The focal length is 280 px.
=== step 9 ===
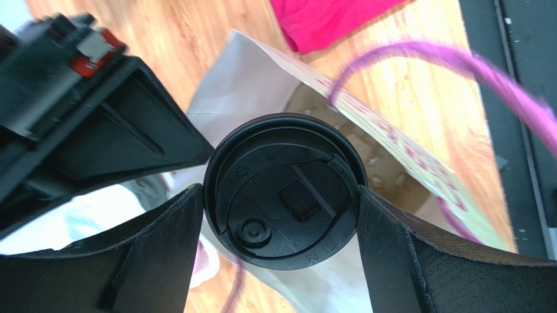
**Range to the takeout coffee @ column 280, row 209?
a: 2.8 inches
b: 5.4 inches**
b: 5.4 inches

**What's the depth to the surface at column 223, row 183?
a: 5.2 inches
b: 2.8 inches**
a: 5.2 inches

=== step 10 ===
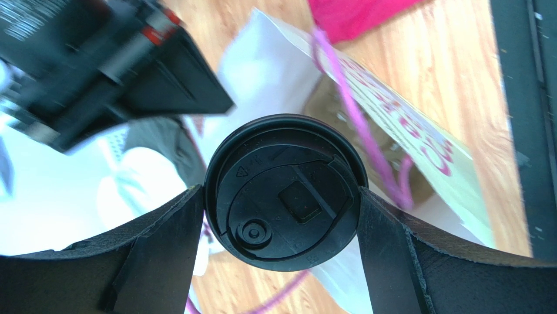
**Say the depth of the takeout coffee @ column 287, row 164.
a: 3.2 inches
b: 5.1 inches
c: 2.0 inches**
b: 5.1 inches

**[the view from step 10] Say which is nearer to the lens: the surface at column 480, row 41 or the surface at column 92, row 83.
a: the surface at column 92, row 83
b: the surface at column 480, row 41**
a: the surface at column 92, row 83

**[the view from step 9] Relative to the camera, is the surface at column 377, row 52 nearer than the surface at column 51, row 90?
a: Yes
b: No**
b: No

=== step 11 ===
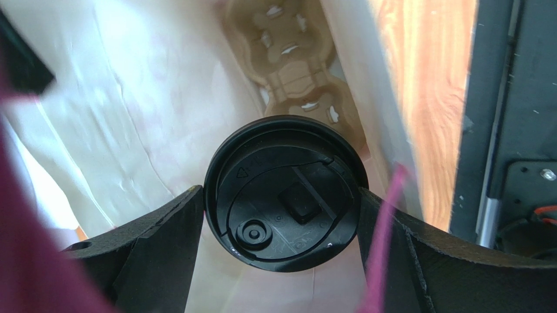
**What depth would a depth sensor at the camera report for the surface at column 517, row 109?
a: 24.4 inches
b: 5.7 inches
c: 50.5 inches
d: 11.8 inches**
d: 11.8 inches

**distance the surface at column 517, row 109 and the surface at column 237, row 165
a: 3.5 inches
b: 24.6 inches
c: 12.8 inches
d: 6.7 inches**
c: 12.8 inches

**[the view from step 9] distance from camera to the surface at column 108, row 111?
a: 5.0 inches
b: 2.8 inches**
a: 5.0 inches

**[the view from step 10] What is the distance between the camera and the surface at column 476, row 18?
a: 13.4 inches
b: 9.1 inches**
a: 13.4 inches

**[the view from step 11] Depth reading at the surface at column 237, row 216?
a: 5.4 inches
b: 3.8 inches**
a: 5.4 inches

